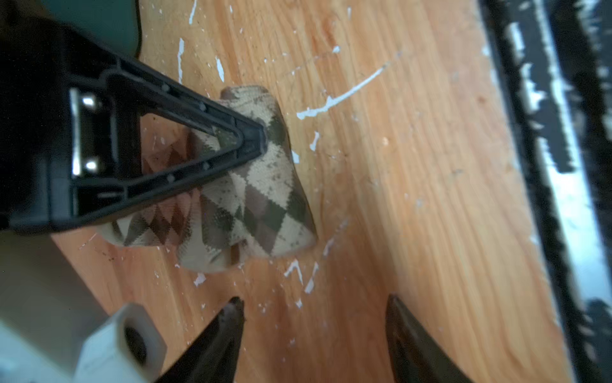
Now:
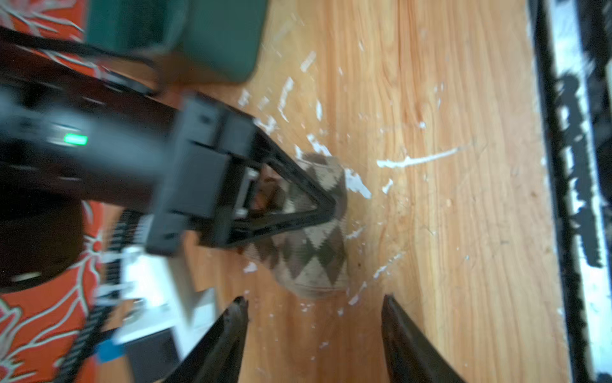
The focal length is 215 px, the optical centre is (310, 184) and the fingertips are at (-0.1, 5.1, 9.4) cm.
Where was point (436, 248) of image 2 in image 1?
[383, 202]
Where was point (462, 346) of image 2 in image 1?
[432, 308]
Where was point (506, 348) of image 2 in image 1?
[480, 298]
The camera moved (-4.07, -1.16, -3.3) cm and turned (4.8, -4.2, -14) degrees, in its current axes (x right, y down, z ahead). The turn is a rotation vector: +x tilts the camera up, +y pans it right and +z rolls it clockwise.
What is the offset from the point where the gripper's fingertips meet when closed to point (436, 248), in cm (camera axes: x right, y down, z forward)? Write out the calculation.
In image 1: (383, 202)
Lens distortion: small
With the camera's turn undone = (383, 202) rotated by (-4.8, 4.2, 14) degrees = (393, 241)
Parallax in x = 393 - 436 = -43 px
Pixels from centre = 393 - 310 = 83 px
Depth = (focal length * move right - pixels from centre * move ahead) / parallax = (215 * (-4.07) - 83 * (-3.3)) / (-43) = (-875.05 - (-273.9)) / (-43) = -601.15 / (-43) = 14.0 cm
Right of the camera ~ 8.2 cm
Down from the camera ~ 3.9 cm
Offset = (right, down, depth) - fingertips = (8.2, 3.9, 14.0) - (-0.1, 5.1, 9.4) = (8.3, -1.2, 4.6) cm
Between the fingers? no
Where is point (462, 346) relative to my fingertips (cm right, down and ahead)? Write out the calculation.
In image 1: (432, 308)
Lens distortion: small
With the camera's turn undone = (432, 308) rotated by (-4.8, 4.2, 14) degrees = (422, 371)
Parallax in x = 422 - 462 = -40 px
Pixels from centre = 422 - 310 = 112 px
Depth = (focal length * move right - pixels from centre * move ahead) / parallax = (215 * (-4.07) - 112 * (-3.3)) / (-40) = (-875.05 - (-369.6)) / (-40) = -505.45 / (-40) = 12.6 cm
Right of the camera ~ 8.9 cm
Down from the camera ~ 8.9 cm
Offset = (right, down, depth) - fingertips = (8.9, 8.9, 12.6) - (-0.1, 5.1, 9.4) = (9.0, 3.8, 3.2) cm
Between the fingers? no
